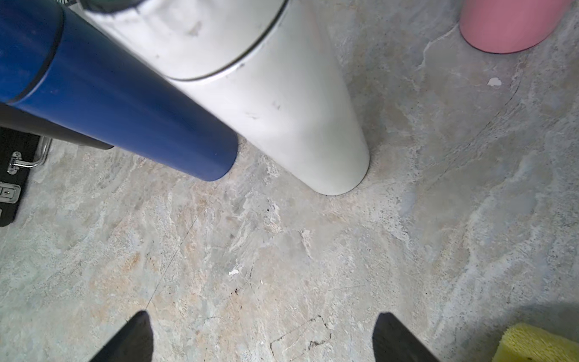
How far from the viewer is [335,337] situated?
246mm

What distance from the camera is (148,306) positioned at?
313 mm

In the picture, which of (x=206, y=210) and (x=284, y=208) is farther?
(x=206, y=210)

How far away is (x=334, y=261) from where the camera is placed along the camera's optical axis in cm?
25.8

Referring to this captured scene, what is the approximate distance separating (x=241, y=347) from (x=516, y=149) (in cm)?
27.2

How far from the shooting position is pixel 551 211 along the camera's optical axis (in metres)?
0.22

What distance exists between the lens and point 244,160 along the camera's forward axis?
1.018 feet

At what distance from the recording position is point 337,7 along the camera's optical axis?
1.021ft

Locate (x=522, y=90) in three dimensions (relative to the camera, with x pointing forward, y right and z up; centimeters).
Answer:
(24.0, 17.7, 6.6)

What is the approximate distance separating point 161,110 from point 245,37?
0.15m

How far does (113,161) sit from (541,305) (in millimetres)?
462

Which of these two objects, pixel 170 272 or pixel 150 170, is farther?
pixel 150 170

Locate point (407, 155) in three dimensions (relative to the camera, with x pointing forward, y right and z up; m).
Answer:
(0.257, 0.098, 0.021)

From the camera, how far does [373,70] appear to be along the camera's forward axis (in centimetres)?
28.3

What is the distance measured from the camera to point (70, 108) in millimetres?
157

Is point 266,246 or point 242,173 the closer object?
point 266,246

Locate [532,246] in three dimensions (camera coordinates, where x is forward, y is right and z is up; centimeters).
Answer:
(21.9, 16.4, -4.1)

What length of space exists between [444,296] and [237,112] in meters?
0.20

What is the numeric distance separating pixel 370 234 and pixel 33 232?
49.9 cm

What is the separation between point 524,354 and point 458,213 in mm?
86

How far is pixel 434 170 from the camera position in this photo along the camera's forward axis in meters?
0.25

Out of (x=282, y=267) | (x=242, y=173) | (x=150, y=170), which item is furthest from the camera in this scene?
(x=150, y=170)

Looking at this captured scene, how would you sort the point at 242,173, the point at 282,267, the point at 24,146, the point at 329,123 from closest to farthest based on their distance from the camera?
the point at 329,123 < the point at 282,267 < the point at 242,173 < the point at 24,146
